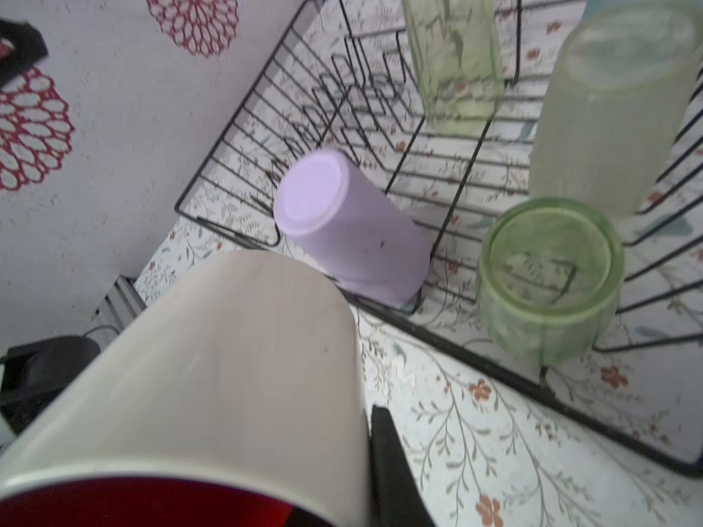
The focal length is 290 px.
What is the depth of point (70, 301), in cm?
55.6
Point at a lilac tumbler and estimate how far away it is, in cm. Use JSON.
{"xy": [351, 229], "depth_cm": 18.2}
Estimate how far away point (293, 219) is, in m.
0.185
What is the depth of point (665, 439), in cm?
18.2
